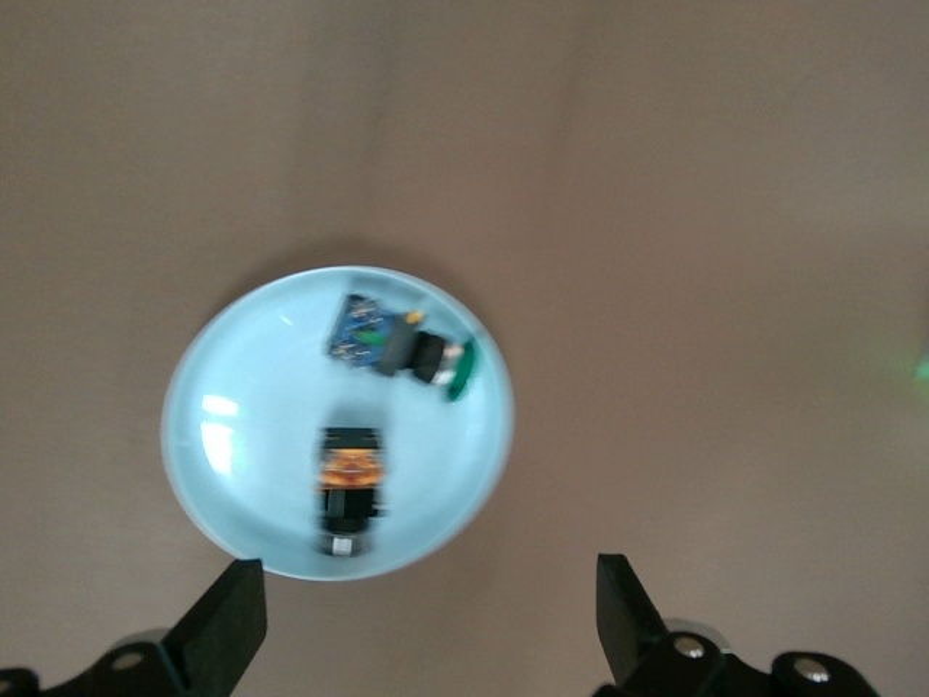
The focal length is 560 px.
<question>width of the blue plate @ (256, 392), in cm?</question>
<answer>18.6 centimetres</answer>
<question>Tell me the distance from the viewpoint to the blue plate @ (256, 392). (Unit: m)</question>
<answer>0.305 metres</answer>
